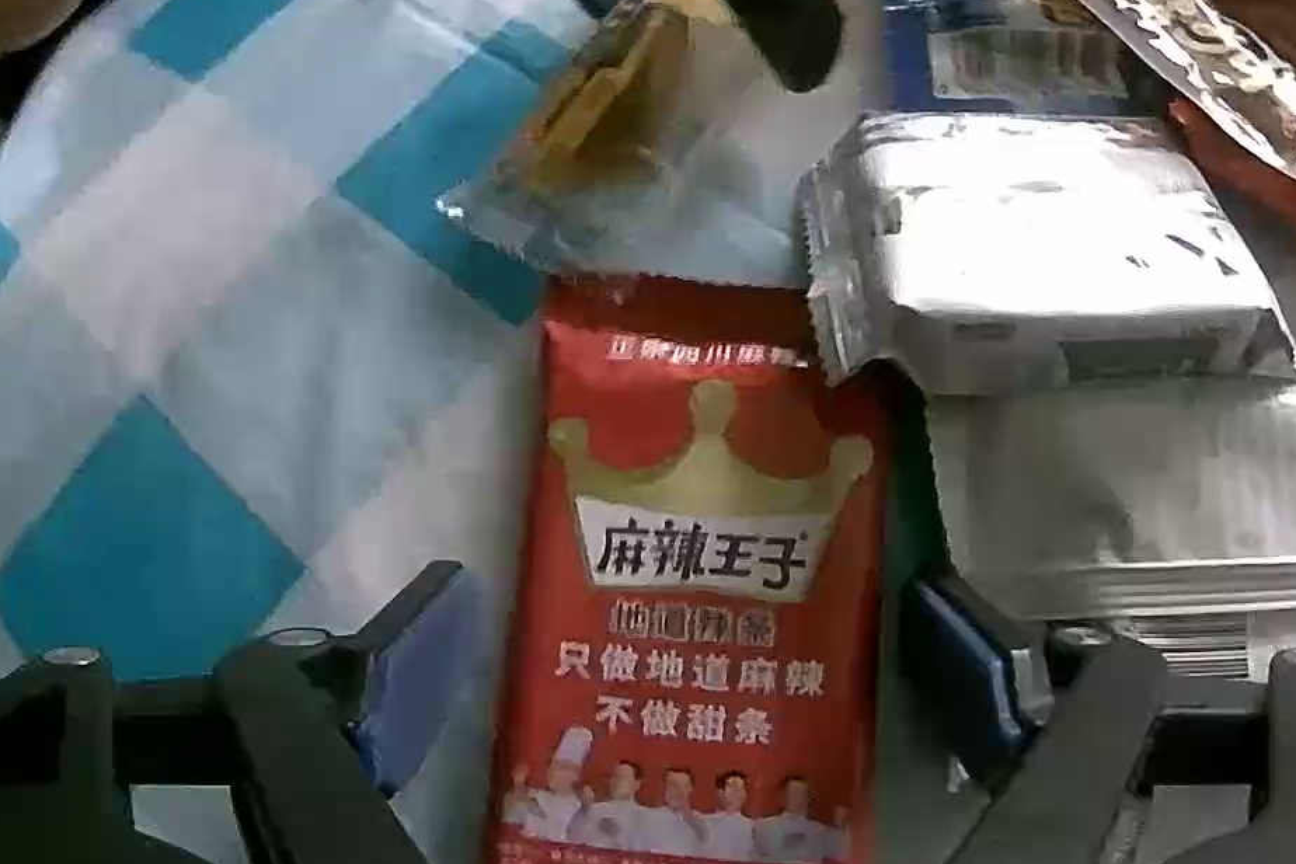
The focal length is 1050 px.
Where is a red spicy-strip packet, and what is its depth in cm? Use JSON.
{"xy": [692, 643], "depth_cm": 15.0}
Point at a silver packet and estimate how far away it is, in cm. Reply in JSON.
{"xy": [979, 251], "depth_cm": 15.1}
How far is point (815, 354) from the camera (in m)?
0.168
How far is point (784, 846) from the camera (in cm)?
13.6
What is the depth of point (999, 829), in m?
0.065
